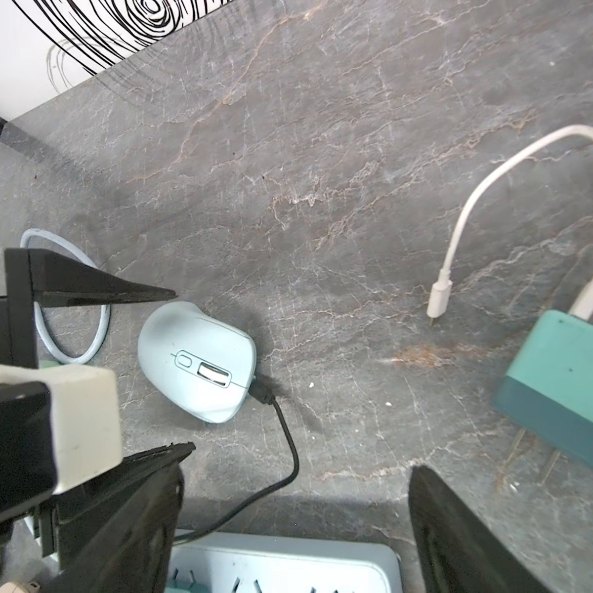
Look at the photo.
If the gripper drifted off the wireless mouse and ended up over the teal adapter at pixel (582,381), which way did it drift, right or left?
a. left
b. right
b
Suppose the wireless mouse gets bumped leftward in the photo. Does that move it toward the centre?
a. no
b. yes
a
Leaving out the nearer of the teal adapter and the wireless mouse to the camera, is the teal adapter the one left?
a. no
b. yes
a
Suppose a person claims the wireless mouse is farther from the lens than the teal adapter. Is that person wrong or right?
a. right
b. wrong
a
